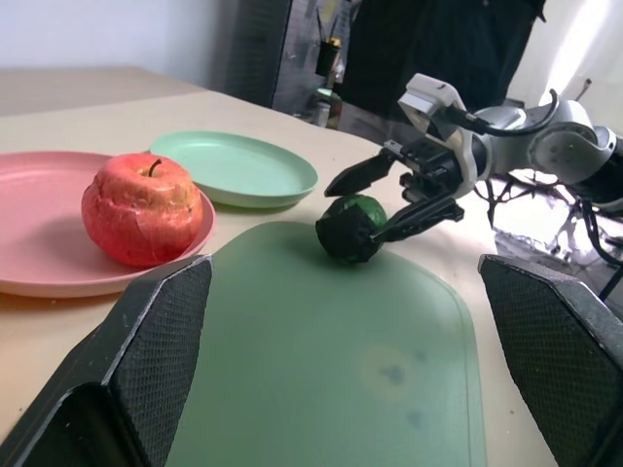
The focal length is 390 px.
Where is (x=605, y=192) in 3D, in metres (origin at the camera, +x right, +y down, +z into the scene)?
(0.277, -0.041, 0.356)

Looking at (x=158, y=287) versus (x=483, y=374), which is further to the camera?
(x=483, y=374)

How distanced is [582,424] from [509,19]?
1080 millimetres

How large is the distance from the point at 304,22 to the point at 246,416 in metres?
1.23

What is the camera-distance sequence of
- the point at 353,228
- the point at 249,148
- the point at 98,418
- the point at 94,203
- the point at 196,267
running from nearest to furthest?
the point at 98,418 → the point at 196,267 → the point at 94,203 → the point at 353,228 → the point at 249,148

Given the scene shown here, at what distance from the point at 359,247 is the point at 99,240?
19.0 cm

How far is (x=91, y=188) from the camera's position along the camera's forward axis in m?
0.25

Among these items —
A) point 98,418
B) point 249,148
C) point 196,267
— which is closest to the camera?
point 98,418

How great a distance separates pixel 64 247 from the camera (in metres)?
0.27

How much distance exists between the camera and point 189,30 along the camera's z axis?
1.00m

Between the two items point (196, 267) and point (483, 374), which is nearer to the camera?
point (196, 267)

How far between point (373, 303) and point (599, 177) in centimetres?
24.5

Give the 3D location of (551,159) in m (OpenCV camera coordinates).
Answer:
(0.217, -0.069, 0.343)

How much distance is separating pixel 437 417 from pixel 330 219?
0.17 m

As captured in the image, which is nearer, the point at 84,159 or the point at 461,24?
the point at 84,159

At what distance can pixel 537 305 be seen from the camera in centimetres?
7.7

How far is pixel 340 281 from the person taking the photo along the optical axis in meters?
0.32

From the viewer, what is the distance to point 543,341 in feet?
0.24

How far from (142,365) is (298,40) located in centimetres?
128.4

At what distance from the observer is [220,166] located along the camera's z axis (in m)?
0.47

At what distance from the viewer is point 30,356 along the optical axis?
0.20 m

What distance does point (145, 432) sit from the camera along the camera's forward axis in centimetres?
6.3

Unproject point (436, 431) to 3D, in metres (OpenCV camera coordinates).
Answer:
(0.070, 0.110, 0.213)
